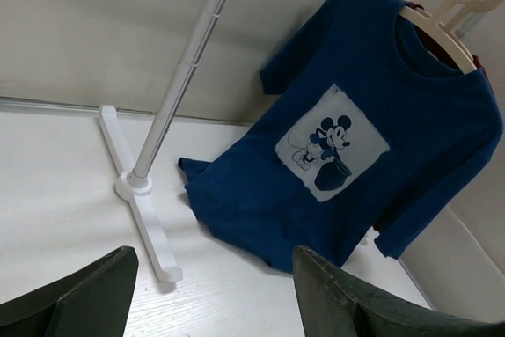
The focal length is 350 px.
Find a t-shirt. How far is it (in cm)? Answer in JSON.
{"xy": [376, 130], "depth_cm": 61.9}
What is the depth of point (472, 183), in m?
0.732
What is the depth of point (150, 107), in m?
0.748
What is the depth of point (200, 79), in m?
0.747
